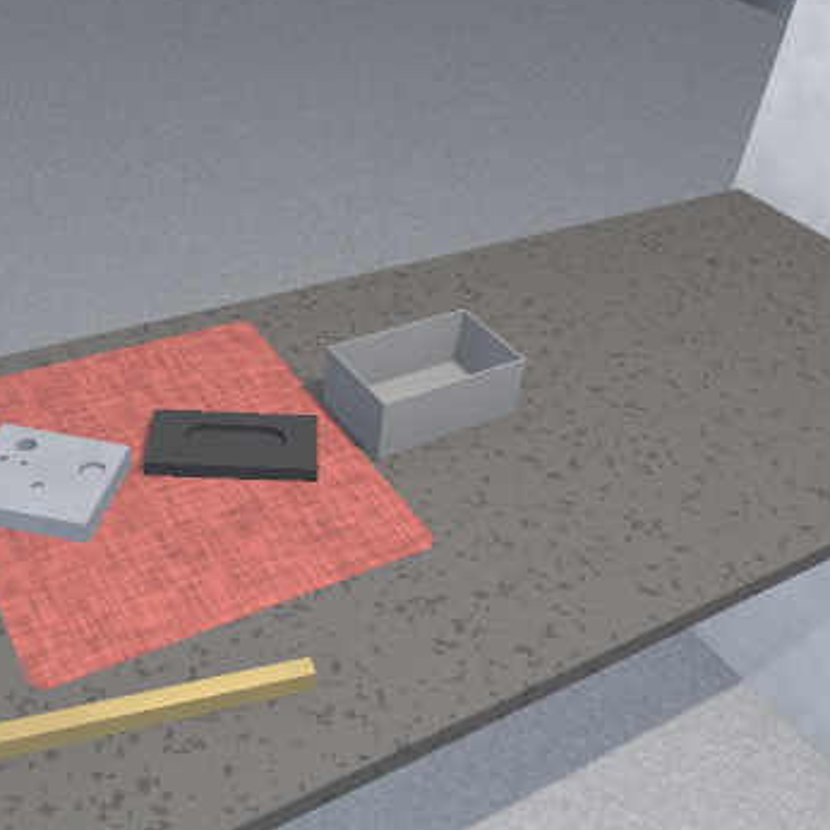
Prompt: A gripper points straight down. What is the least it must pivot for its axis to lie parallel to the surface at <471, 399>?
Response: 0°.

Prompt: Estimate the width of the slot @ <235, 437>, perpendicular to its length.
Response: 4.0 centimeters.

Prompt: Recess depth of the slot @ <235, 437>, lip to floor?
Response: 0.8 centimeters.

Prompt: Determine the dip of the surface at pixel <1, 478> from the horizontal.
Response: 0°.

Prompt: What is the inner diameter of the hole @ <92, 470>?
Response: 2.4 centimeters.

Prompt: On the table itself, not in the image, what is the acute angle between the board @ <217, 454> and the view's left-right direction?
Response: 5°.

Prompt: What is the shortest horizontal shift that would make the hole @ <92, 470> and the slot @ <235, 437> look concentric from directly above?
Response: 14.0 centimeters.

